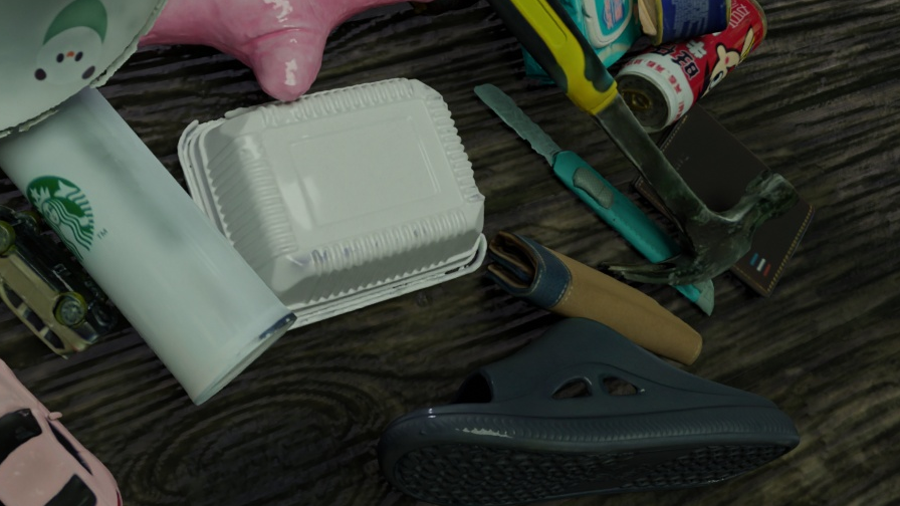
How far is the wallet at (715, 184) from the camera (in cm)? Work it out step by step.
Opposite edges: (661, 137), (795, 251)
Physical size ≈ 12.7 cm
Size in pixels = √((795 − 661)² + (251 − 137)²) = 176 px
Focal length ≈ 920 px
Distance = focal length × physical size ÷ size in pixels = 920 × 12.7 ÷ 176 = 66.4 cm
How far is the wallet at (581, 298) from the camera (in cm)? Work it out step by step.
Opposite edges: (487, 251), (701, 349)
Physical size ≈ 14.3 cm
Size in pixels = √((701 − 487)² + (349 − 251)²) = 235 px
Distance = focal length × physical size ÷ size in pixels = 920 × 14.3 ÷ 235 = 56.0 cm
